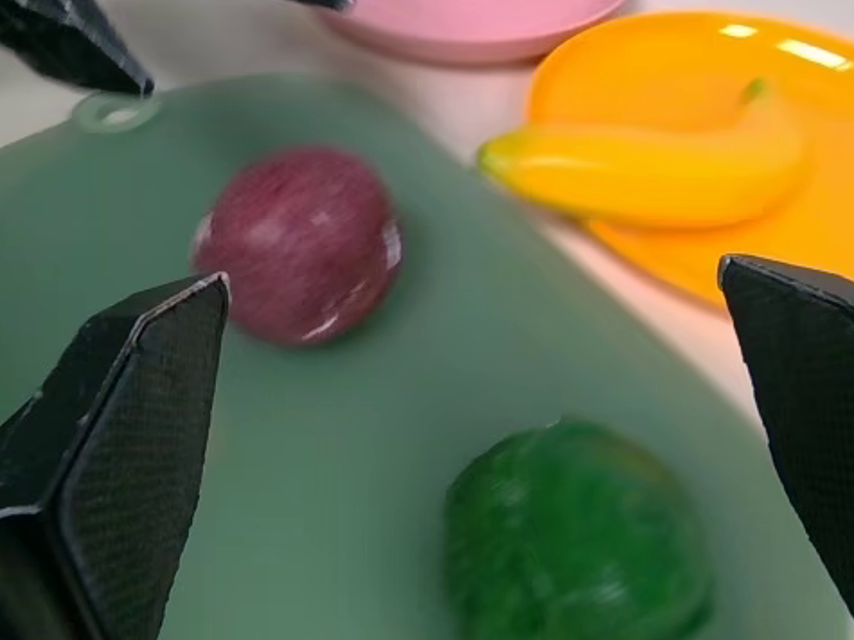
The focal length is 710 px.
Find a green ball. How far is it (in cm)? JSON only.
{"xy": [576, 574], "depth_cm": 13.0}
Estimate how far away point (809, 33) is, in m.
0.340
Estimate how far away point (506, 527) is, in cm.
14.0
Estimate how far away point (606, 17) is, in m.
0.355
